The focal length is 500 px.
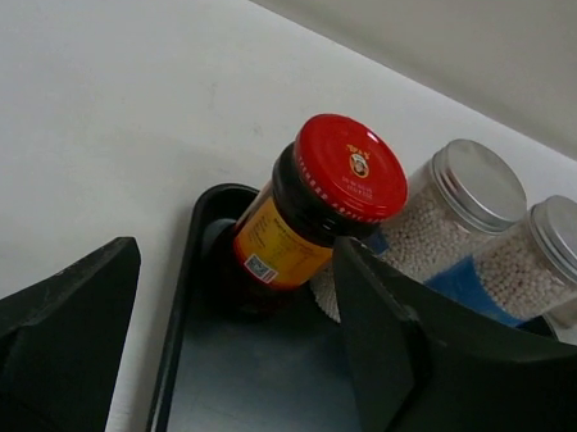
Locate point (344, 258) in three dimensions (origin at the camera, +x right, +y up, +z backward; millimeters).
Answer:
(14, -11, -133)

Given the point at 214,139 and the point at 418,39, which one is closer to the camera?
the point at 214,139

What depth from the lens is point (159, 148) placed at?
377mm

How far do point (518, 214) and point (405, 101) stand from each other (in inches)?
14.07

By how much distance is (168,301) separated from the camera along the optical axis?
0.31 metres

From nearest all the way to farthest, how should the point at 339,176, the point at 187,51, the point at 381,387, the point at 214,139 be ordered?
1. the point at 381,387
2. the point at 339,176
3. the point at 214,139
4. the point at 187,51

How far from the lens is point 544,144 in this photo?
2.510 feet

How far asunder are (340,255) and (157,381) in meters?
0.17

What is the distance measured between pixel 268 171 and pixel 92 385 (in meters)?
0.33

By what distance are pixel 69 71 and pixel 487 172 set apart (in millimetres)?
308

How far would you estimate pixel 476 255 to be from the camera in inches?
13.27

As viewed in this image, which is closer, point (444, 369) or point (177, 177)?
point (444, 369)

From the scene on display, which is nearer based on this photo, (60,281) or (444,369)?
(444,369)

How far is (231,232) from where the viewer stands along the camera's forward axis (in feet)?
1.03

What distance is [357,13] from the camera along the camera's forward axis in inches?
24.33

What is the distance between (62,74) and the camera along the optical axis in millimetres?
368

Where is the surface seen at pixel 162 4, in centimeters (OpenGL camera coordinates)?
(-12.6, 21.1, -47.9)

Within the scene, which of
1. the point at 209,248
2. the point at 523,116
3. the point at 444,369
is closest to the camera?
the point at 444,369

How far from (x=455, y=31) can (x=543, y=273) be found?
43.1 centimetres

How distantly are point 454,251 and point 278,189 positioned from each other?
0.11 meters

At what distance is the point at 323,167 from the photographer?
0.24 m

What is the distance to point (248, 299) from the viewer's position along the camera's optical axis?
317mm

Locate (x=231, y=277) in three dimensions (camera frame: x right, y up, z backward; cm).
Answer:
(-3.6, -3.8, -31.3)
